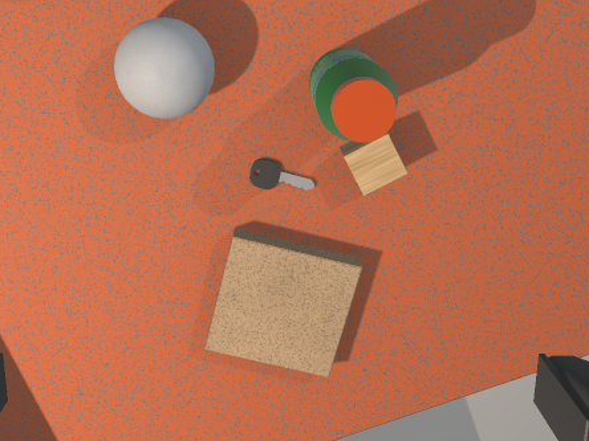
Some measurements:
camera range to the ball seen at 163,68: 41.0 cm
deeper object, the bottle seen at 353,96 vs the box seen at 283,302: The box
the key seen at 275,176 z distance from camera: 48.4 cm
point 166,299 z distance from camera: 51.0 cm
true distance point 76,306 to the bottle seen at 353,96: 25.4 cm
the block seen at 373,163 z-depth: 45.7 cm
point 407,360 camera depth: 52.8 cm
